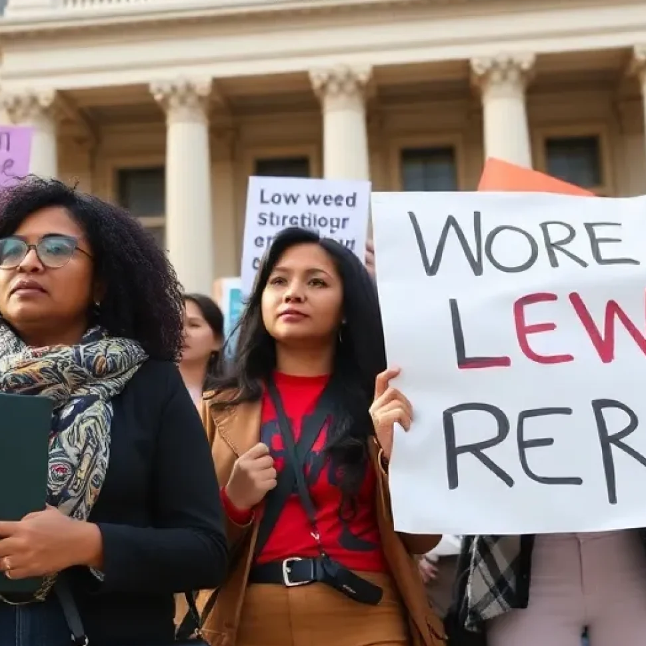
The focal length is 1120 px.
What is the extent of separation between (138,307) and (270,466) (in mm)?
535

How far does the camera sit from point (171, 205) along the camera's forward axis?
62.0 feet

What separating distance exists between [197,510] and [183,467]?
10cm

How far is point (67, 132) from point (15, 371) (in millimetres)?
19443

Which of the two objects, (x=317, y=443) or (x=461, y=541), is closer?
(x=317, y=443)

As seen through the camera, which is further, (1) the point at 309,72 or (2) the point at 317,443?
(1) the point at 309,72

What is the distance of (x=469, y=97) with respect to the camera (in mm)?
20933

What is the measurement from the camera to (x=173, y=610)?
2.47m

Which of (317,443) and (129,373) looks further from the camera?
(317,443)

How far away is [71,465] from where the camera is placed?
2.29 meters

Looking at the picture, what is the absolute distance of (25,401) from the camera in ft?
6.89

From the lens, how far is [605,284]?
316cm

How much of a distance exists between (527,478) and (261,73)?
16913mm

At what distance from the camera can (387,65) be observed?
746 inches

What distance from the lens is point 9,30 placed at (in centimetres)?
1921

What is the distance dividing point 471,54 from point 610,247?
53.3ft

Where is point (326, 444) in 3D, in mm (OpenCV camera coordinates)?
(8, 320, 2957)

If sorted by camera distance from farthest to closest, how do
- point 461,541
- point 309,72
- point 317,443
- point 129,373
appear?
point 309,72
point 461,541
point 317,443
point 129,373

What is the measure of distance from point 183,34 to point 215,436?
17.2 metres

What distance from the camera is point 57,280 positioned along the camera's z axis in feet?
8.21

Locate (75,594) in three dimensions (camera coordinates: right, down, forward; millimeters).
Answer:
(-508, 557, 2300)

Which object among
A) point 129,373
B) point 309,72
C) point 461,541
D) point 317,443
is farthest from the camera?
point 309,72

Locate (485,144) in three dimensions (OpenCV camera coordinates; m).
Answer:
(2.77, -3.05, 19.03)
